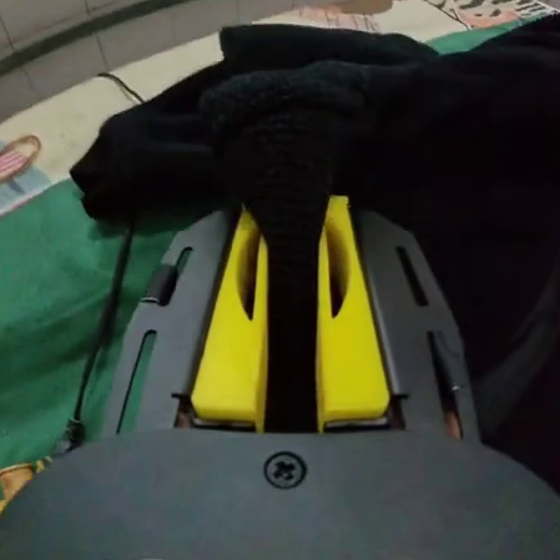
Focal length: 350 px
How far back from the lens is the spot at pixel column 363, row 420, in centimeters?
7 cm from the camera.

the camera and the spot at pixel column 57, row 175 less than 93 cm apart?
Yes.

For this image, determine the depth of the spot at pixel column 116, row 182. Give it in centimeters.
It's 34 cm away.

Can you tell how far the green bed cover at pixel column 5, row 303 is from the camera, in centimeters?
About 33 cm from the camera.

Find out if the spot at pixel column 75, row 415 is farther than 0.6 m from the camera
No.

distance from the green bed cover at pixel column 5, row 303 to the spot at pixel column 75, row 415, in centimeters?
Around 15 cm, point to point.

